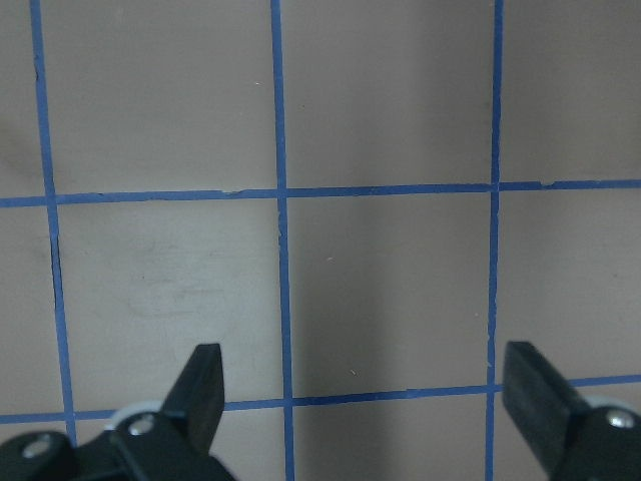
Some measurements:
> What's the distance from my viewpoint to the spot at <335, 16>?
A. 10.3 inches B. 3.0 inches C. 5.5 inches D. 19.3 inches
D
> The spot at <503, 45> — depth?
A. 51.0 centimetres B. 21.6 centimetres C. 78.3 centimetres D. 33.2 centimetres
A
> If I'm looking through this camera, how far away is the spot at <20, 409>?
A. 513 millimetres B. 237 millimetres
A
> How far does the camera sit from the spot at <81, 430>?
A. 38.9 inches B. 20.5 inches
B
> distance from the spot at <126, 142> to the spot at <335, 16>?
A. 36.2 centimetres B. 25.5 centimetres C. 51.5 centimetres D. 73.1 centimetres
B
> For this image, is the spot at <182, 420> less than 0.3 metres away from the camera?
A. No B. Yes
B
